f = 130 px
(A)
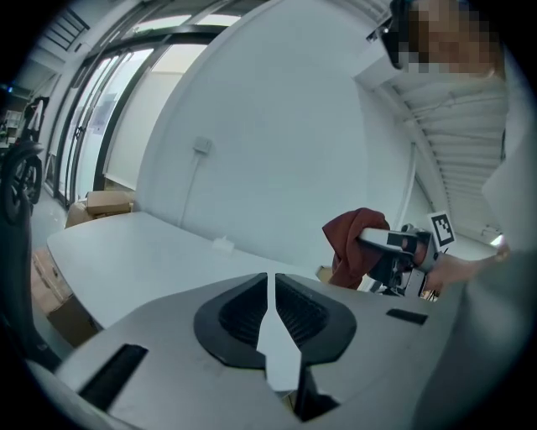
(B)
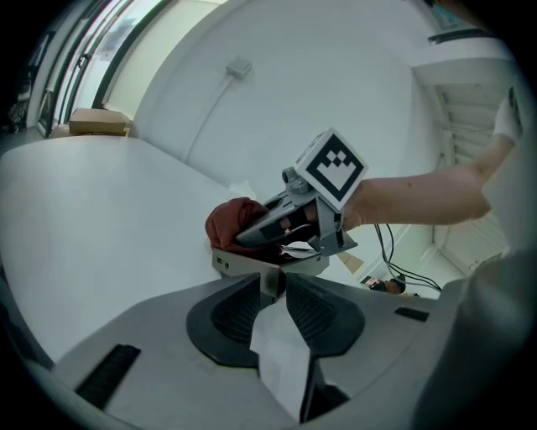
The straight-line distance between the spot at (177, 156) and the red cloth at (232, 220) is 577 millimeters.
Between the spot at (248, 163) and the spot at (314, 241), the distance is 491 millimeters.
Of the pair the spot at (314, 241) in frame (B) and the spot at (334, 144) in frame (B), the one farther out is the spot at (314, 241) in frame (B).
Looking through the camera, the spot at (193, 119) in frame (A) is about 576 millimeters away.
